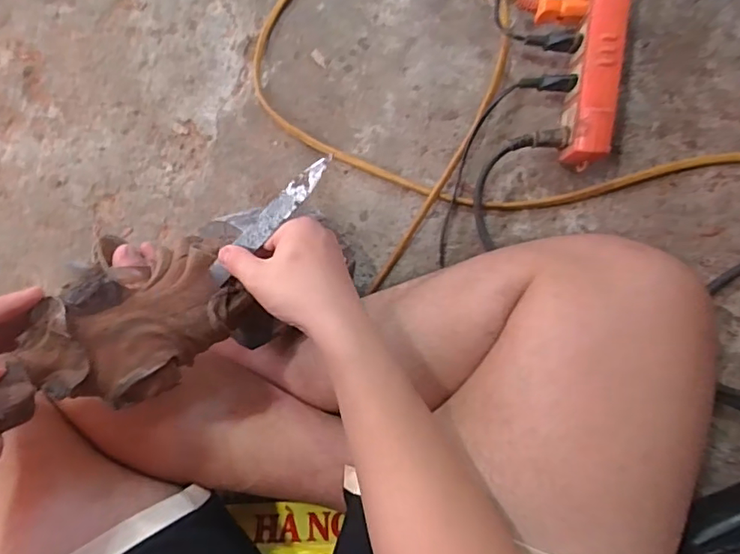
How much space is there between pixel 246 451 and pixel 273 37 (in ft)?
1.512

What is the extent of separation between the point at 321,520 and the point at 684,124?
0.540 m

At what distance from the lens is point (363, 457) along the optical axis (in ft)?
1.199

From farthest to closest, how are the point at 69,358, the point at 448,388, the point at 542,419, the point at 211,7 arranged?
the point at 211,7
the point at 448,388
the point at 542,419
the point at 69,358

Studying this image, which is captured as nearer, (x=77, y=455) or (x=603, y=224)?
(x=77, y=455)

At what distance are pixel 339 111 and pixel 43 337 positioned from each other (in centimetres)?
40.1

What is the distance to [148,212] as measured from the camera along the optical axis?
25.09 inches

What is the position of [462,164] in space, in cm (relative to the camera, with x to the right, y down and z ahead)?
(9.4, -11.9, 57.7)

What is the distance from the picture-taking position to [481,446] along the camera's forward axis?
391 millimetres

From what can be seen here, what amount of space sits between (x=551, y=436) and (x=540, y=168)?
0.306 metres

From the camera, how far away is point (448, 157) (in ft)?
1.936

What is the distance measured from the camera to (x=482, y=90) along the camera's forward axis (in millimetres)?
587

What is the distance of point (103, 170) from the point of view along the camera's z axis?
2.096 ft

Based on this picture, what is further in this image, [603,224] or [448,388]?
[603,224]

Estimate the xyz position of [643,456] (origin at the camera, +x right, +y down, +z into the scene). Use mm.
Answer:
(175, 117, 372)

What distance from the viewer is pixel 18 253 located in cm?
64.3

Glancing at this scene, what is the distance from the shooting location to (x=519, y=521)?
1.230 feet

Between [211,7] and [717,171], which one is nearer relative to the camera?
[717,171]

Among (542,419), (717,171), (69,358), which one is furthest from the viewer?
(717,171)

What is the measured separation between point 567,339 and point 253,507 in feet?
1.270

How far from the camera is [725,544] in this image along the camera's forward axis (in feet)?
1.672

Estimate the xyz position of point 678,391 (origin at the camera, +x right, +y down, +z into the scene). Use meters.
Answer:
(0.200, 0.075, 0.378)

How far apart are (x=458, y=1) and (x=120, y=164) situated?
44.0 centimetres
